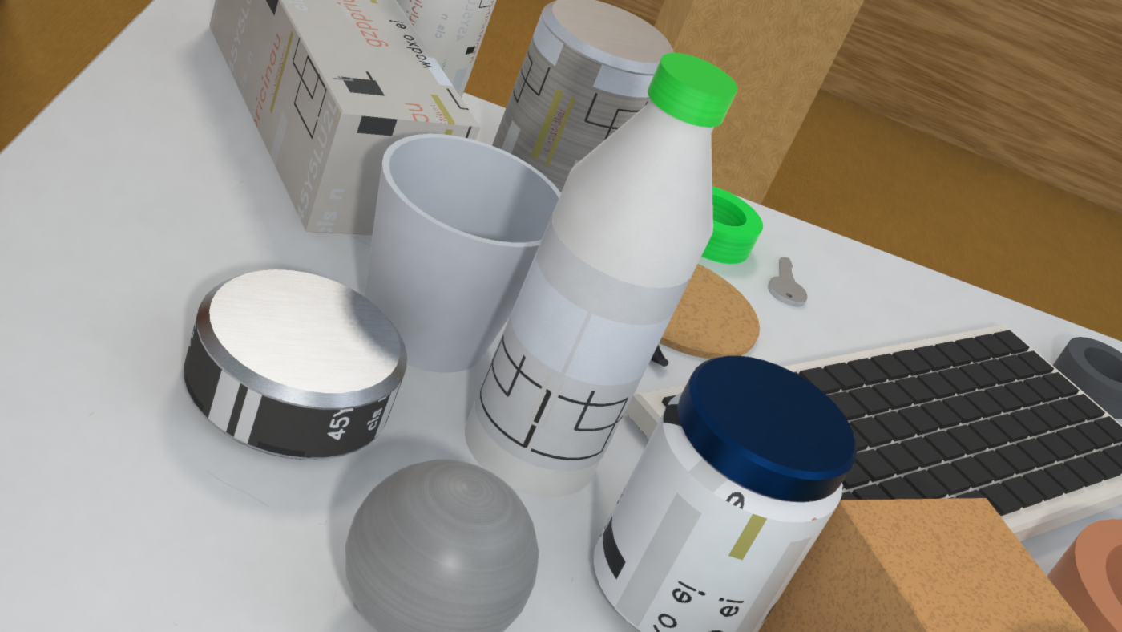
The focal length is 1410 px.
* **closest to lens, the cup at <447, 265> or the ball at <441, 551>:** ball
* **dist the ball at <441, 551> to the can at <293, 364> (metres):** 0.121
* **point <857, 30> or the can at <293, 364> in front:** can at <293, 364>
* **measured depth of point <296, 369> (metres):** 0.540
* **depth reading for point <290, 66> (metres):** 0.701
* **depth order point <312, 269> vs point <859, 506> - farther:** point <312, 269>
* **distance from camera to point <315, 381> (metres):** 0.538
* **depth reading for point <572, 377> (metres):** 0.551
